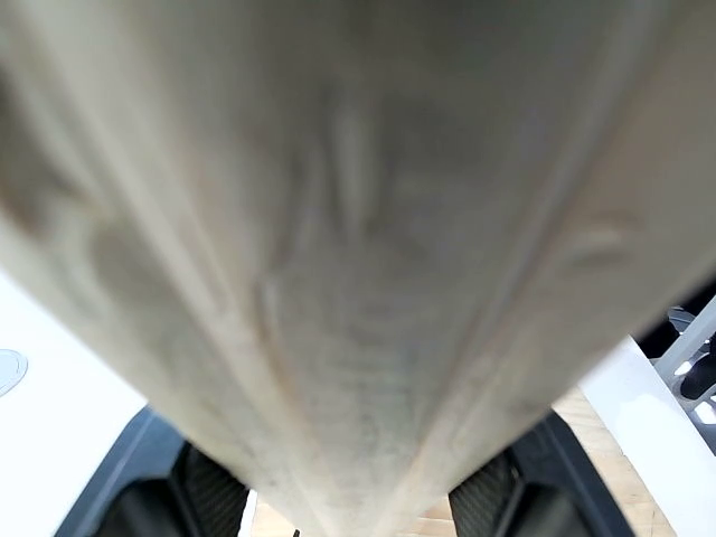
pixel (x=374, y=267) z distance from camera (millimetres): 38
pixel (x=199, y=405) distance from viewpoint (millimetres): 51
depth reading for pixel (x=451, y=134) (millimetres): 32
pixel (x=658, y=52) depth (millimetres): 31
camera depth of pixel (x=620, y=472) (millimetres): 248
